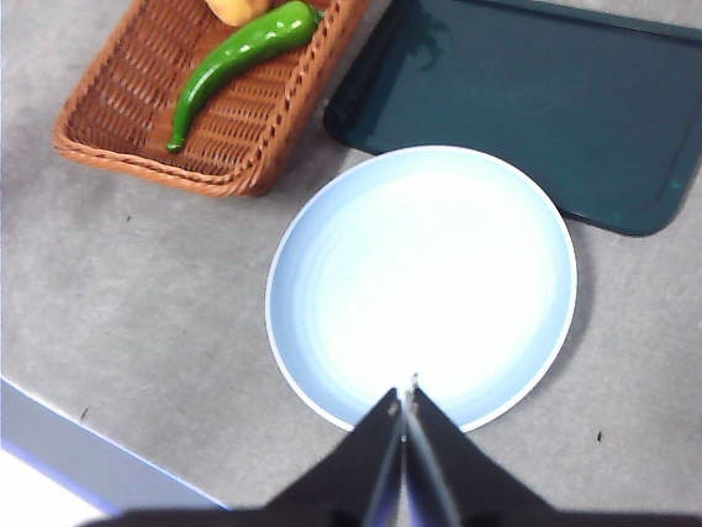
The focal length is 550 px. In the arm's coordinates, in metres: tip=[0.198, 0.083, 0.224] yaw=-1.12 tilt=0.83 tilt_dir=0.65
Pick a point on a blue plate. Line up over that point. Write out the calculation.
Blue plate: pixel (420, 278)
Going straight down, the gripper lands at: (481, 509)
Error right in the image: about -0.034 m
Error up in the image: about 0.145 m
Image right, in the arm's axes = (cos(yaw), sin(yaw)) = (cos(-1.12), sin(-1.12)) = (0.436, -0.900)
Image up, in the arm's axes = (-sin(yaw), cos(yaw)) = (0.900, 0.436)
Move = error right * image right + error up * image up = -0.034 * (0.436, -0.900) + 0.145 * (0.900, 0.436) = (0.116, 0.094) m
Target = tip + move = (0.198, 0.083) + (0.116, 0.094) = (0.314, 0.177) m
Length of the move = sqrt(0.116^2 + 0.094^2) = 0.149 m
Lined up before moving (within 0.02 m)? 0.149 >= 0.02, so no
